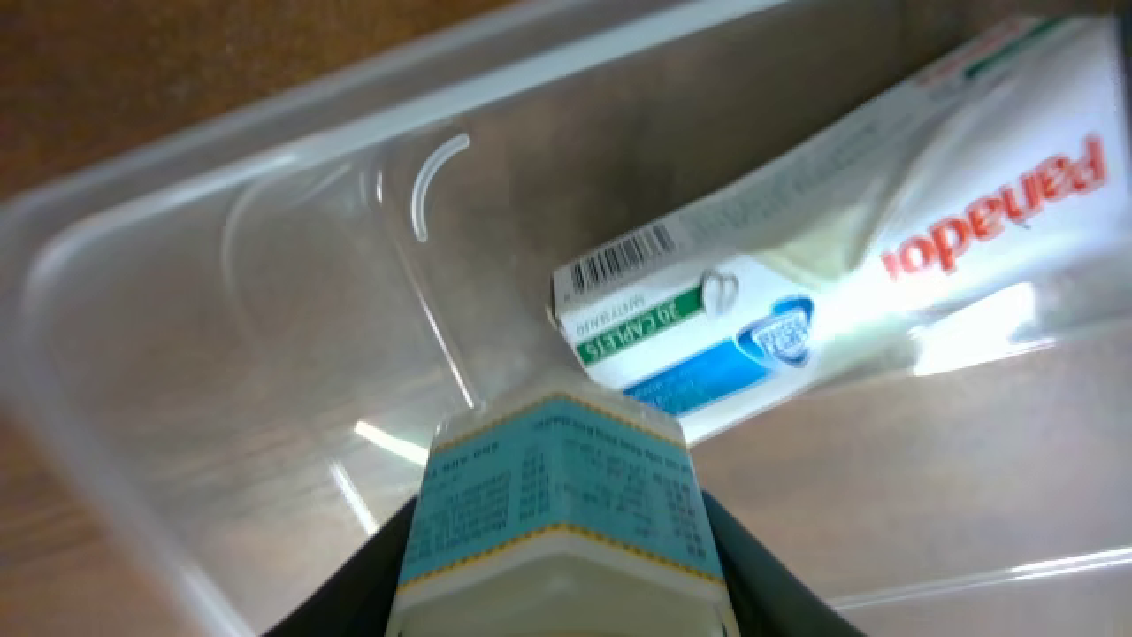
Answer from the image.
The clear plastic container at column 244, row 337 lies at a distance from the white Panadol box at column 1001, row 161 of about 0.20 metres.
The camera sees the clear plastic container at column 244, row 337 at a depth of 0.18 metres.
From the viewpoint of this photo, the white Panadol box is 0.11 metres away.
